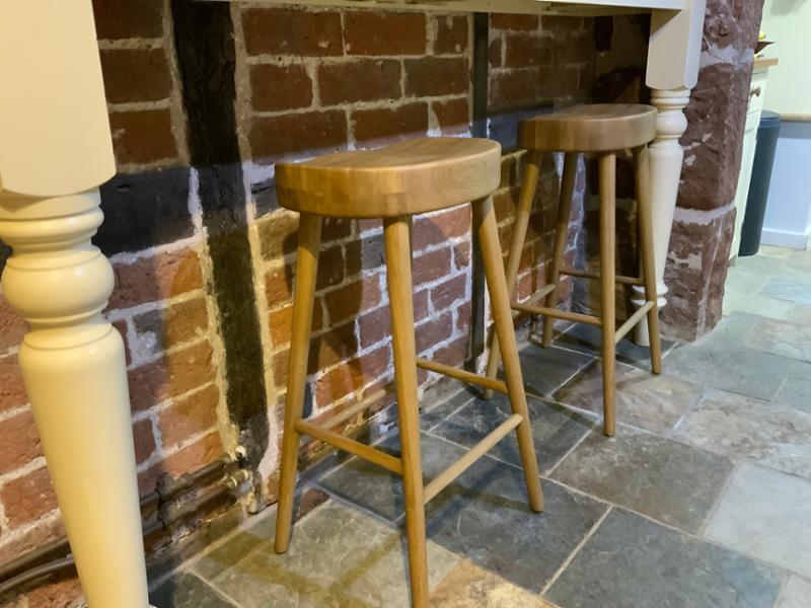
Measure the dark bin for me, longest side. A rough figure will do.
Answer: 0.5 m.
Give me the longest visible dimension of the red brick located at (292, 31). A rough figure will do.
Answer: 0.2 m.
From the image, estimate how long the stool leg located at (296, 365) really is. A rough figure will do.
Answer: 0.6 m.
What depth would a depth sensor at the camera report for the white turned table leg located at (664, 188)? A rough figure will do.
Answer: 2.6 m.
